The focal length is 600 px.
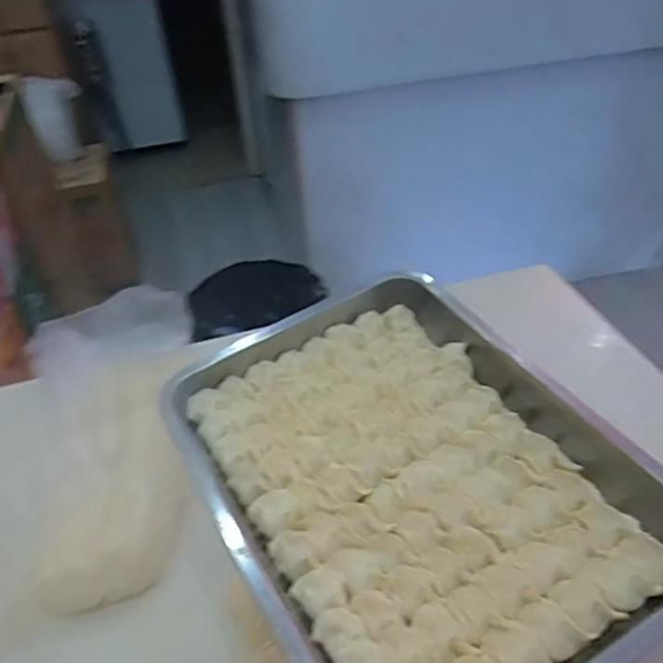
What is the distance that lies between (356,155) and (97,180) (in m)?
0.91

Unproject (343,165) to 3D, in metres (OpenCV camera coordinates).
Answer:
(0.041, -0.600, 2.273)

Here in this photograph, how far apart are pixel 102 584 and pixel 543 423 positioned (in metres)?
0.43

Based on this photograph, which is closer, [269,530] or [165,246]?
[269,530]

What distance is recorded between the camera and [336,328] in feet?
1.98

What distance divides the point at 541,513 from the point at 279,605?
0.20 metres

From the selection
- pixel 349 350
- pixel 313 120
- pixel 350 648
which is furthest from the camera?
pixel 313 120

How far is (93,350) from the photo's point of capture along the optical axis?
30.25 inches

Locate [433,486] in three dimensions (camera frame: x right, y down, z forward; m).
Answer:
(0.082, 0.126, 0.480)

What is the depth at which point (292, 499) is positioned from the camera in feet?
1.57

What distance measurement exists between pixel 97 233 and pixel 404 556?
75.17 inches

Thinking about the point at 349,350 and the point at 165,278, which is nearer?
the point at 349,350

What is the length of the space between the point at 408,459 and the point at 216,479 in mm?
161

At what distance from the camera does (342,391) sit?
21.83 inches

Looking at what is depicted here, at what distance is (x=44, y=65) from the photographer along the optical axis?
2.19 meters

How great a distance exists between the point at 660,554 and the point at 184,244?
7.243ft

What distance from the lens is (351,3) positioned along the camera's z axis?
68.65 inches

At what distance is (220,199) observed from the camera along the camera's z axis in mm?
2481

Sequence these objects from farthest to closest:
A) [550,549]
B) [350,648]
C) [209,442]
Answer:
[209,442] > [550,549] > [350,648]

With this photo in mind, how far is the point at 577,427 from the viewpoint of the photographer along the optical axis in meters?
0.51

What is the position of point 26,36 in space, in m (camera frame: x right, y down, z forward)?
(-1.029, -0.985, 2.088)

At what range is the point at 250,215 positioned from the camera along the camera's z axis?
8.327 feet

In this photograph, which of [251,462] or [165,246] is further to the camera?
[165,246]
